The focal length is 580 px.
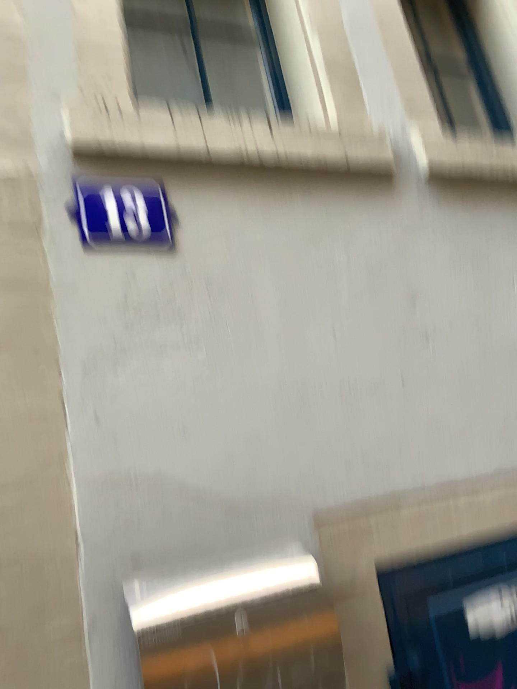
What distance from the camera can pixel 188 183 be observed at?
1383 mm

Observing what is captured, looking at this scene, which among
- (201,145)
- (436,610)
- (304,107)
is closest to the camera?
(436,610)

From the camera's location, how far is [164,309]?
1.26 m

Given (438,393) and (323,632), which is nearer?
(323,632)

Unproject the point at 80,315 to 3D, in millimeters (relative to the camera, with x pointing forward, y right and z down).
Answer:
(1190, -368, -57)

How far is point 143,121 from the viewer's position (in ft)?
4.54

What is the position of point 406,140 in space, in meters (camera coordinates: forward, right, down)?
(1.71, 0.44, -0.60)

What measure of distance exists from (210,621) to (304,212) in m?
0.97

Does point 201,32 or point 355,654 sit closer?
point 355,654

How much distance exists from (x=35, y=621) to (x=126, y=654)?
0.17 meters

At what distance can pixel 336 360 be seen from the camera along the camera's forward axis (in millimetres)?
1393

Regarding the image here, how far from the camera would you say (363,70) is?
1.75 metres

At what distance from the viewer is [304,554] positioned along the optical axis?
1.18 m

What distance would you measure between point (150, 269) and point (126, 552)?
0.59 meters

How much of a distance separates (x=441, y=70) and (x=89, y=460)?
78.8 inches

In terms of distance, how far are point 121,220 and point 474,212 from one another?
1055mm

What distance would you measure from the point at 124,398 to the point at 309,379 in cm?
43

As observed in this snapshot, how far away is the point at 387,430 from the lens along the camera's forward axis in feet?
4.55

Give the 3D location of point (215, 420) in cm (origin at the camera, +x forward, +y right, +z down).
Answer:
(123, -9, 16)

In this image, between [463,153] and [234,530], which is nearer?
[234,530]

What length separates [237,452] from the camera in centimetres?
123

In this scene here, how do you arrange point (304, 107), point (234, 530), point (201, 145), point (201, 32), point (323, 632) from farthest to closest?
point (201, 32) > point (304, 107) > point (201, 145) > point (234, 530) > point (323, 632)

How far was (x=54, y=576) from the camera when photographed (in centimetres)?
103
